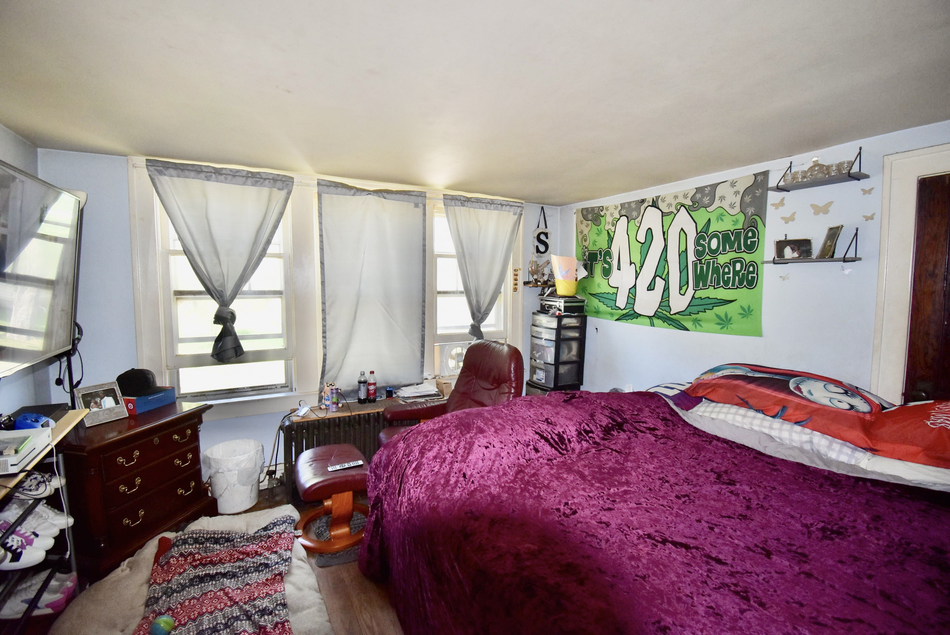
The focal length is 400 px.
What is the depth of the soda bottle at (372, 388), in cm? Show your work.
Endpoints: (371, 370), (371, 402)
Physical size ≈ 23.2 cm
Apparent size = 402 − 370 = 32 px
Distance = focal length × physical size ÷ apparent size = 400 × 23.2 ÷ 32 = 290.0 cm
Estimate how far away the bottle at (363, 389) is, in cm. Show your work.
Endpoints: (362, 371), (362, 403)
Physical size ≈ 22.8 cm
Apparent size = 403 − 371 = 32 px
Distance = focal length × physical size ÷ apparent size = 400 × 22.8 ÷ 32 = 285.0 cm
